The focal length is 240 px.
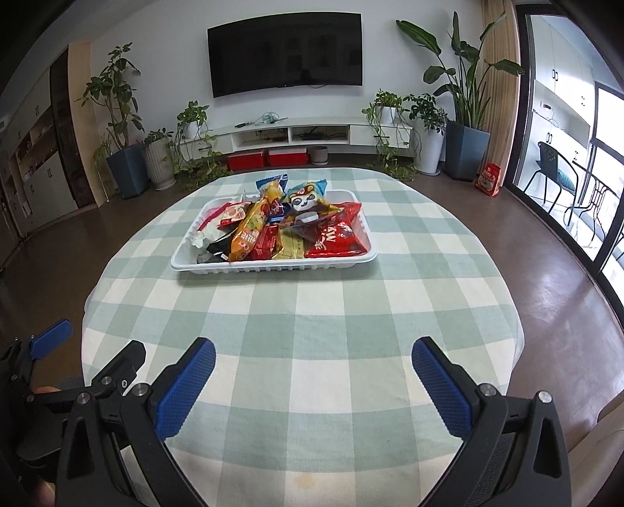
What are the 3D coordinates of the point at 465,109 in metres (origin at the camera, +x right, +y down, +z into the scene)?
(1.296, -1.372, 1.387)

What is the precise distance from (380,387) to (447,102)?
2.501 m

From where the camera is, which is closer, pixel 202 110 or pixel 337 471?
pixel 337 471

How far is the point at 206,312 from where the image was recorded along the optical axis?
0.852 ft

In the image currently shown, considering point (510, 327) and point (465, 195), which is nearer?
point (510, 327)

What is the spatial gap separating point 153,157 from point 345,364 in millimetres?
2351

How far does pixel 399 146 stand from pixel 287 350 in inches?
78.41

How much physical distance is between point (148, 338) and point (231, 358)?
11.5cm

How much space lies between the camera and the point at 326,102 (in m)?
1.768

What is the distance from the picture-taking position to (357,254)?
0.299 m

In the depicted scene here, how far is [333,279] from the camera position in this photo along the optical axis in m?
0.299

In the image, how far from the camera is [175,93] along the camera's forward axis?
150.1 centimetres

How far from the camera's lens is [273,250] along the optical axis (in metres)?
0.315

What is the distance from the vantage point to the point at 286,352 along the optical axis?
22.5 centimetres

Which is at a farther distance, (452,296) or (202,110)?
(202,110)

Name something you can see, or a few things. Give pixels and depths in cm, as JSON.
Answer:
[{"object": "gold pack", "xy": [291, 248], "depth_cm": 30.7}, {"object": "red packet", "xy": [337, 240], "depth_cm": 30.1}, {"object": "bench", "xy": [312, 332], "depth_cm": 24.3}, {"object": "panda-print bag", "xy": [306, 199], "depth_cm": 30.6}, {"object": "white tray", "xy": [273, 266], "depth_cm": 29.9}]

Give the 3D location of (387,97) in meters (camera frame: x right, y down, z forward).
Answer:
(0.597, -1.409, 1.508)

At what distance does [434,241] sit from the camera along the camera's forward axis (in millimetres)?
353
